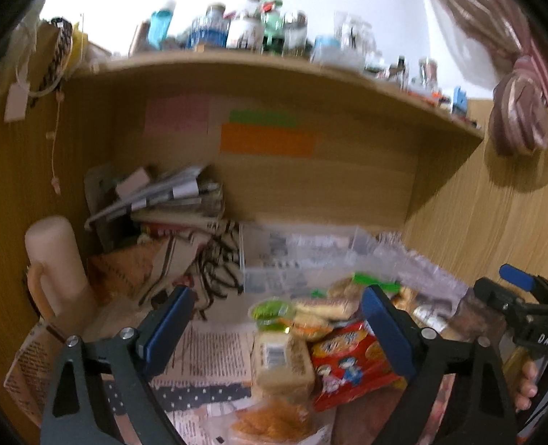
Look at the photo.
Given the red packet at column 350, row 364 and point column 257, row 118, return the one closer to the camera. The red packet at column 350, row 364 and point column 257, row 118 differ in depth, and the closer of them is the red packet at column 350, row 364.
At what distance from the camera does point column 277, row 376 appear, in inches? The camera sees point column 277, row 376 at a depth of 6.5 in.
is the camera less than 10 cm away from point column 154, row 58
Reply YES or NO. NO
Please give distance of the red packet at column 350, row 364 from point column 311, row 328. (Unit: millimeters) Straight-line distance, the red packet at column 350, row 364 to point column 311, row 328: 54 mm.
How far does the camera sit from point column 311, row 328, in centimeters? Point column 311, row 328 is at a depth of 19.4 cm.
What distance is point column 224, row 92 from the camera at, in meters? Point column 224, row 92 sits 0.392 m from the camera.
